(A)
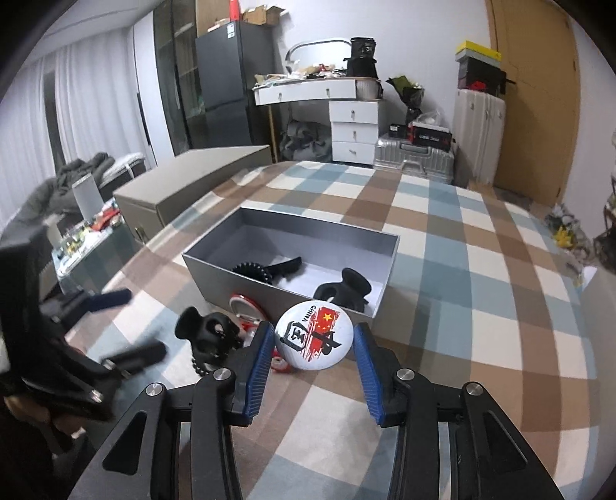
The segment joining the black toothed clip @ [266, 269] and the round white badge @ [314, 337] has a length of 144 millimeters.
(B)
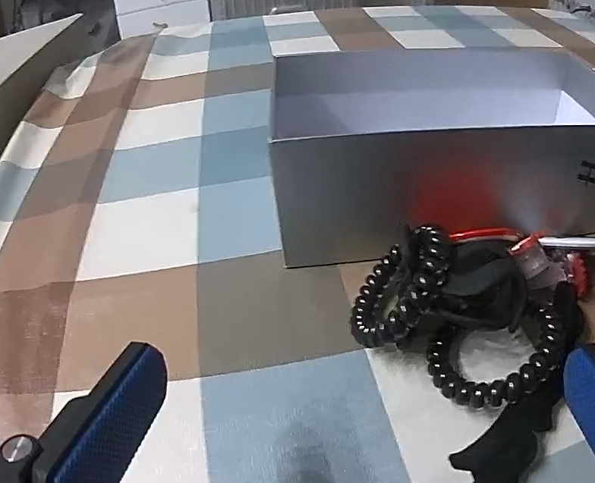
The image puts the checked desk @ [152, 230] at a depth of 240 millimeters.
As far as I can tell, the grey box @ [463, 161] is 175 millimeters from the camera.
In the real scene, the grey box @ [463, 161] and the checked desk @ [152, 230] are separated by 159 millimeters, point to point.
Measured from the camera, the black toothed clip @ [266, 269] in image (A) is 246 millimeters away.
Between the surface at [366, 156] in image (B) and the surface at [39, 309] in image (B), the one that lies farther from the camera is the surface at [39, 309] in image (B).
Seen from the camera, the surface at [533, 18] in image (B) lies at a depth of 516 millimeters.
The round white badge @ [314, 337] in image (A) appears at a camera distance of 115 millimeters.
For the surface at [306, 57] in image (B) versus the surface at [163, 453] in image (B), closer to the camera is the surface at [163, 453] in image (B).
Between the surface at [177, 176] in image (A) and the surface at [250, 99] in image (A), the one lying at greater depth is the surface at [250, 99] in image (A).
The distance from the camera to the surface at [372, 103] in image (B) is 250 millimeters.
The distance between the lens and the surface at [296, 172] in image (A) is 518 millimeters.
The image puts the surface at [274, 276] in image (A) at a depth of 261 millimeters.
